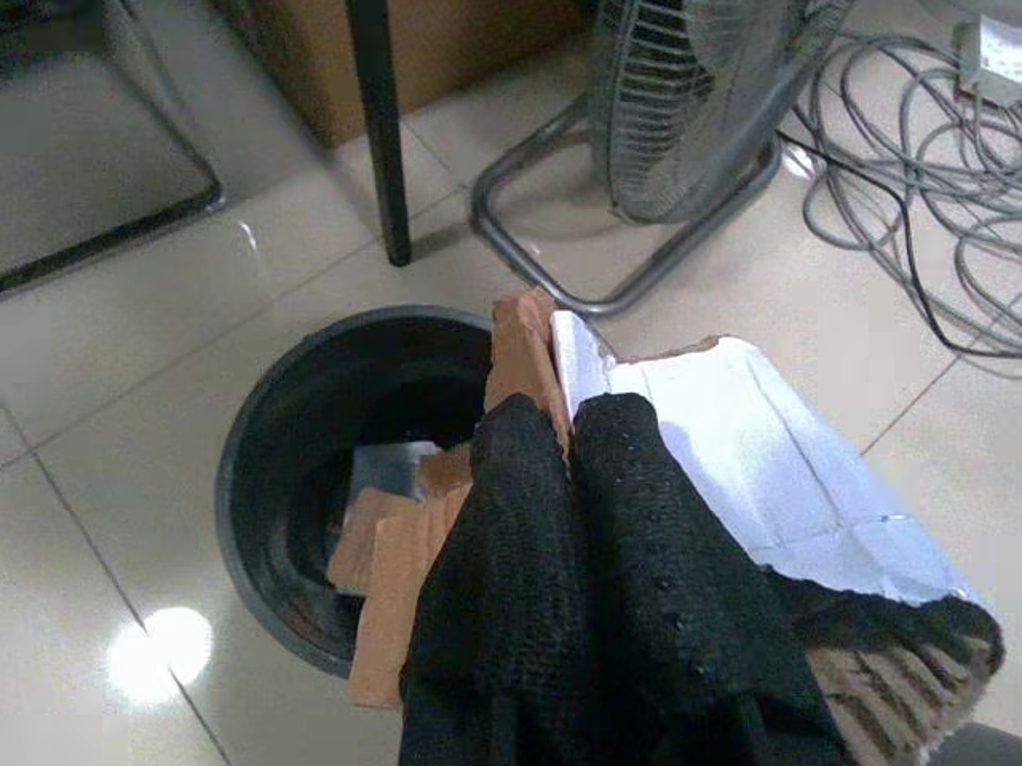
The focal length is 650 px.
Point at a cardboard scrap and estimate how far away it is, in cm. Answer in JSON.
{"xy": [348, 565], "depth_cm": 55.7}
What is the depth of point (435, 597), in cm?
6.5
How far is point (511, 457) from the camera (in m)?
0.07
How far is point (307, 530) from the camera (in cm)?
61.0
